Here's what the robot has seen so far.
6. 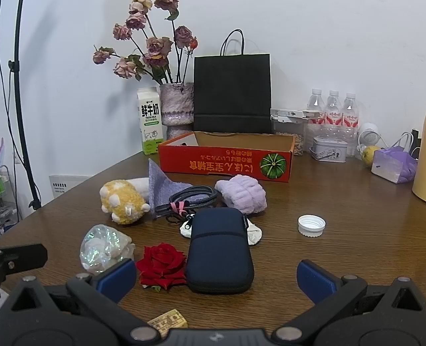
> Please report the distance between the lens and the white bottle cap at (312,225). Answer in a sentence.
Relative to the camera, the white bottle cap at (312,225) sits at a depth of 32.9 cm.
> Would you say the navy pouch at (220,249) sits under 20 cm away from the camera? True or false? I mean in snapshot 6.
False.
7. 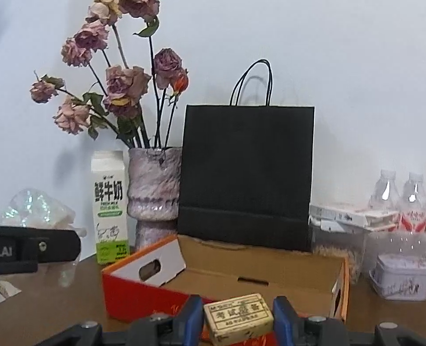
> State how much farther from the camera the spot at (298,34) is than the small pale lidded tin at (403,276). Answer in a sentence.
Seen from the camera, the spot at (298,34) lies further off than the small pale lidded tin at (403,276) by about 17.3 cm.
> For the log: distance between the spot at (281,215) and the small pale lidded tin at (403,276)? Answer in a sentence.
The real-world distance between the spot at (281,215) and the small pale lidded tin at (403,276) is approximately 25.0 cm.
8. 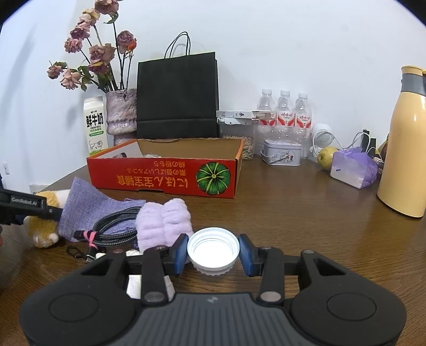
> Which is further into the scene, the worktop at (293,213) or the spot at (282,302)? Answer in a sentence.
Between the worktop at (293,213) and the spot at (282,302), the one lying at greater depth is the worktop at (293,213).
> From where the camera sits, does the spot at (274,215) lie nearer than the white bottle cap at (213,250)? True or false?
False.
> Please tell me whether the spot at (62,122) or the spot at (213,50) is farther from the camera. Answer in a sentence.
From the camera's viewpoint, the farther of the spot at (62,122) and the spot at (213,50) is the spot at (62,122).
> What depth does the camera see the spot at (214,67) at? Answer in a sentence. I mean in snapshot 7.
The spot at (214,67) has a depth from the camera of 72.2 cm.
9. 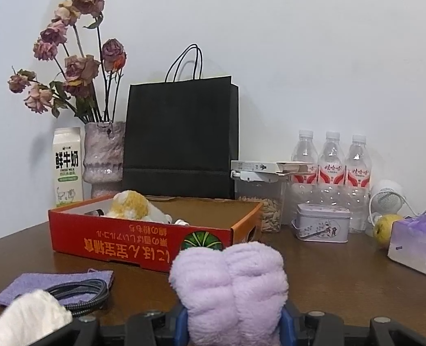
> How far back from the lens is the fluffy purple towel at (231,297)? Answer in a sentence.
From the viewpoint of this photo, the fluffy purple towel at (231,297) is 11.3 cm away.
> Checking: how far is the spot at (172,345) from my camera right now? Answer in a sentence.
Seen from the camera, the spot at (172,345) lies at a depth of 8.5 cm.
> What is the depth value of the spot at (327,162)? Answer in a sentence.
As far as I can tell, the spot at (327,162) is 63.0 cm from the camera.
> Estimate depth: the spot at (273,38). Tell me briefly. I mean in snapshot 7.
The spot at (273,38) sits 67.5 cm from the camera.
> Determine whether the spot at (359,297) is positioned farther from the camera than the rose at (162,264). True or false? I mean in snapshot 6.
False.
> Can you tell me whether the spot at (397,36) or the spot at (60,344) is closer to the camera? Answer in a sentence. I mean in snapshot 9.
Of the spot at (397,36) and the spot at (60,344), the shallower in depth is the spot at (60,344).
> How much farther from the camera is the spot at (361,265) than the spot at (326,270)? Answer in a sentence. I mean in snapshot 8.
Depth-wise, the spot at (361,265) exceeds the spot at (326,270) by 10.3 cm.
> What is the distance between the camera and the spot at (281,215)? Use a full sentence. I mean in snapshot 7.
The distance between the camera and the spot at (281,215) comes out to 57.4 cm.
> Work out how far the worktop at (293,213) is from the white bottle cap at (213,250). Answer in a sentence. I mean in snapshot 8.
In the real scene, the worktop at (293,213) and the white bottle cap at (213,250) are separated by 21.2 cm, point to point.
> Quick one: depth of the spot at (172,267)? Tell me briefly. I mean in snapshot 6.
The depth of the spot at (172,267) is 24.0 cm.
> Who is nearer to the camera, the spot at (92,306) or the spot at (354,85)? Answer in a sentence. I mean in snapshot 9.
Between the spot at (92,306) and the spot at (354,85), the one more in the foreground is the spot at (92,306).
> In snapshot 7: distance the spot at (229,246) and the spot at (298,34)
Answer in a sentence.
The estimated distance from the spot at (298,34) to the spot at (229,246) is 47.2 cm.
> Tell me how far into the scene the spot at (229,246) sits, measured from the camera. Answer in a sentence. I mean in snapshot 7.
From the lens, the spot at (229,246) is about 59.1 cm away.
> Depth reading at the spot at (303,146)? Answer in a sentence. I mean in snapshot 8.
Relative to the camera, the spot at (303,146) sits at a depth of 59.3 cm.
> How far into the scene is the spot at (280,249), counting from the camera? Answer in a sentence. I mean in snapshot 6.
As far as I can tell, the spot at (280,249) is 30.2 cm from the camera.
